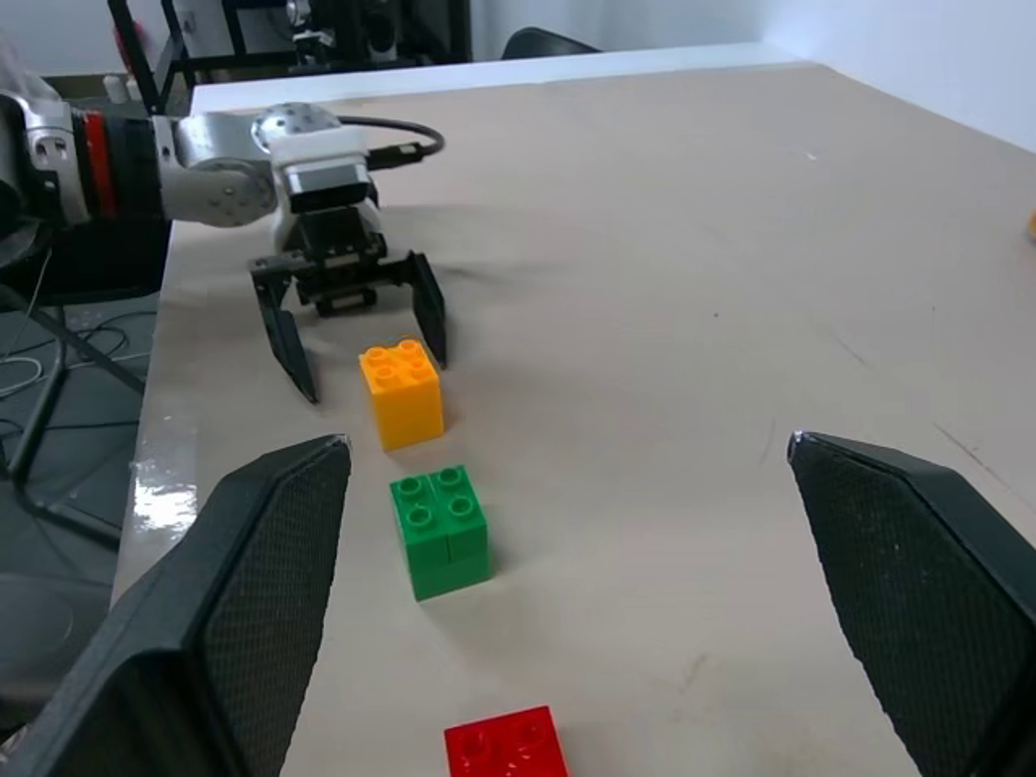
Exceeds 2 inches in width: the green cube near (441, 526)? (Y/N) N.
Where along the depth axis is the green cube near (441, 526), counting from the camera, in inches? 8.7
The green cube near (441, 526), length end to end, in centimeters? 4.6
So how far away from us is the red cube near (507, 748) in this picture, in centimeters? 16.9
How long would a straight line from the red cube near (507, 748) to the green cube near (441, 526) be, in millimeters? 75
